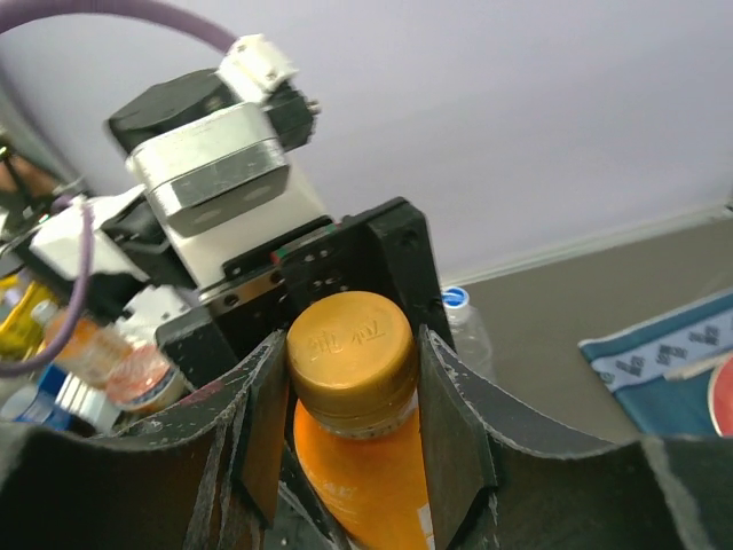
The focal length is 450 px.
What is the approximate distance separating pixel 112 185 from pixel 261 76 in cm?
65.6

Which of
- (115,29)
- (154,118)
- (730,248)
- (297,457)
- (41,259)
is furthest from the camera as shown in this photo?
(730,248)

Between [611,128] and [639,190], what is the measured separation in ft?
0.477

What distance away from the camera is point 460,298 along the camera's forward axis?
48.4cm

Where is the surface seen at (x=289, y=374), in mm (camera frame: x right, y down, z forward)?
(-23, 28, 134)

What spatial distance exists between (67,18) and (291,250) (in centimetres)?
57.0

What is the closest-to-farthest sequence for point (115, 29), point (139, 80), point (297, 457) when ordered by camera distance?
point (297, 457) < point (115, 29) < point (139, 80)

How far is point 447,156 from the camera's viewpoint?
68.6 centimetres

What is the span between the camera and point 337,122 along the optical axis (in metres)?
0.638

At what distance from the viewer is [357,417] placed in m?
0.126

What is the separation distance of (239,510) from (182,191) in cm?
8.7

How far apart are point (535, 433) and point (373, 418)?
0.064m

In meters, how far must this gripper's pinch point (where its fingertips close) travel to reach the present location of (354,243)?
0.048

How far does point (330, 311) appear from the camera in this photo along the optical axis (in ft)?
0.469

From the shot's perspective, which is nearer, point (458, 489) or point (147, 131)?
point (458, 489)

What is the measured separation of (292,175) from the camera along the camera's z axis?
175mm

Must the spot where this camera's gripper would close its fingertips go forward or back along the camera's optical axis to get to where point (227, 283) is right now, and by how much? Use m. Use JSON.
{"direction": "forward", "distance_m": 0.029}

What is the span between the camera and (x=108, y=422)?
0.794 m

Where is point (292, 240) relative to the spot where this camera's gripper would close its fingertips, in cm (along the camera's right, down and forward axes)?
(-2.6, -3.6, 3.4)

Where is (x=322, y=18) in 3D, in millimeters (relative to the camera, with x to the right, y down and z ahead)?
(-54, -317, 544)

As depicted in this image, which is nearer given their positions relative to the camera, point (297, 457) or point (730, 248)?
point (297, 457)

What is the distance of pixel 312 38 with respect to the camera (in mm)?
558

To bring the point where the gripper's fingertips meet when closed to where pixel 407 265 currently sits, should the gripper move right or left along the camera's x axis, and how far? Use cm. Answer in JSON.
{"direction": "right", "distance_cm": 2.0}

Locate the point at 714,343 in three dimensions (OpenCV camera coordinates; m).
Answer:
(0.452, 0.084, 0.577)

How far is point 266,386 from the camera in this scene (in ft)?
0.340

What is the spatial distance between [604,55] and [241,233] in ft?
2.040

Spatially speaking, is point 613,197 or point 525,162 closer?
point 525,162
